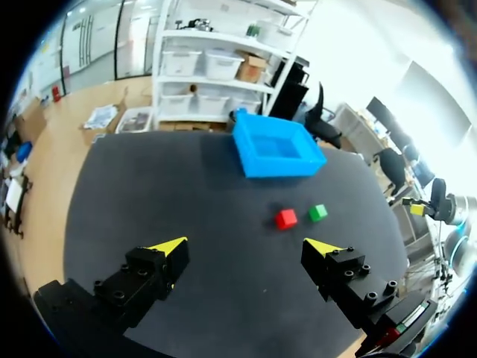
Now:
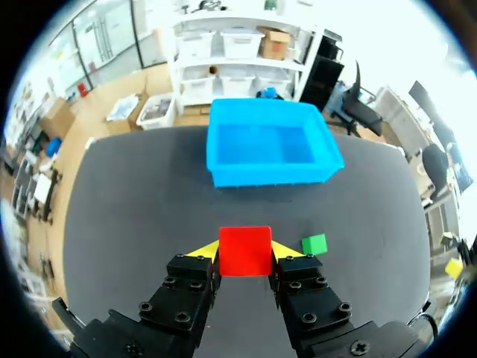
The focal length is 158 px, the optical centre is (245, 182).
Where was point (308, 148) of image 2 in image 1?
[297, 153]
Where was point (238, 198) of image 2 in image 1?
[262, 185]
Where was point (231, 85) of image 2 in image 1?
[206, 104]
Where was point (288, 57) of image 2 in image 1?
[260, 80]
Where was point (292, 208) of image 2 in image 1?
[297, 191]
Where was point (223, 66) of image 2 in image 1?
[201, 85]
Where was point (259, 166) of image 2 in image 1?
[283, 159]
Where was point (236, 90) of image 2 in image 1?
[210, 109]
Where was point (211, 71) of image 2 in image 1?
[191, 89]
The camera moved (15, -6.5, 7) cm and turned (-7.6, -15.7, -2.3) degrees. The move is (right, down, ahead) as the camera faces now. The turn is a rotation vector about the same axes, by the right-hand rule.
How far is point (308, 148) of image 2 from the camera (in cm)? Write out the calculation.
Match in image 1: (297, 153)
Lens distortion: too large to triangulate
Depth ≈ 33.2 cm
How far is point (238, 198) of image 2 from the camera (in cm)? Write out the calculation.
Match in image 1: (262, 185)
Lens distortion: small
With the camera's turn undone = (262, 185) rotated by (7.6, 15.7, 2.3) degrees = (309, 165)
Parallax in x = 309 - 238 = 71 px
Pixels from centre = 309 - 245 = 64 px
Depth = (focal length × move right - pixels from centre × move ahead) / parallax = (158 × 15 - 64 × 7) / 71 = (2370 - 448) / 71 = 1922 / 71 = 27.1 cm
